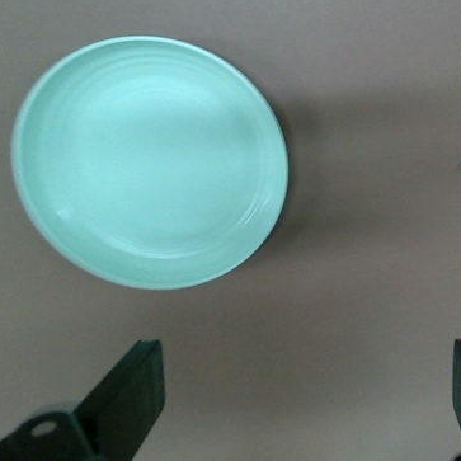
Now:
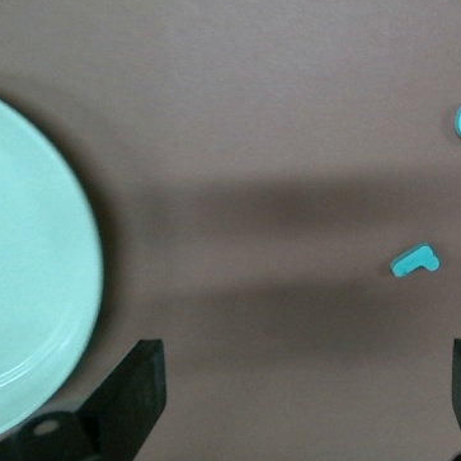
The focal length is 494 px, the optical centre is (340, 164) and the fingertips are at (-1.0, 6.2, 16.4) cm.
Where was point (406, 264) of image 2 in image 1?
out of view
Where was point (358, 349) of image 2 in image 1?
[443, 221]
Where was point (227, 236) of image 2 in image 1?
[358, 141]
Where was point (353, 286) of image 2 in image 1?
[441, 178]
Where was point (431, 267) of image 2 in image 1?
out of view
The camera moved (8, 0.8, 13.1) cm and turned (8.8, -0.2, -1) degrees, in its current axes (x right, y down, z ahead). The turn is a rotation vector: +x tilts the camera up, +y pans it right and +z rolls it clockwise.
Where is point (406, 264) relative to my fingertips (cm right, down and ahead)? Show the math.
In image 1: out of view, so can't triangulate
Depth by eye ~ 28.1 cm
Right of the camera = (x - centre x) * depth / focal length = (406 - 340) * 28.1 / 494 = 3.8 cm
Down from the camera = (y - centre y) * depth / focal length = (264 - 164) * 28.1 / 494 = 5.7 cm
Offset = (right, down, depth) - fingertips = (3.8, 5.7, 28.1) - (-1.0, 6.2, 16.4) = (4.8, -0.5, 11.7) cm
Between the fingers? no
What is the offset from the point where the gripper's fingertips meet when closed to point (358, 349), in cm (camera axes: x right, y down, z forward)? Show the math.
In image 1: (443, 221)
Lens distortion: small
Without the rotation = (443, 221) rotated by (-8.8, 0.2, 1) degrees = (446, 302)
Parallax in x = 446 - 358 = 88 px
Pixels from centre = 446 - 340 = 106 px
Depth = (focal length * move right - pixels from centre * move ahead) / parallax = (494 * 8 - 106 * 13.1) / 88 = (3952 - 1388.6) / 88 = 2563.4 / 88 = 29.1 cm
Right of the camera = (x - centre x) * depth / focal length = (358 - 340) * 29.1 / 494 = 1.1 cm
Down from the camera = (y - centre y) * depth / focal length = (349 - 164) * 29.1 / 494 = 10.9 cm
Offset = (right, down, depth) - fingertips = (1.1, 10.9, 29.1) - (-1.0, 6.2, 16.4) = (2.1, 4.7, 12.7) cm
Between the fingers? no
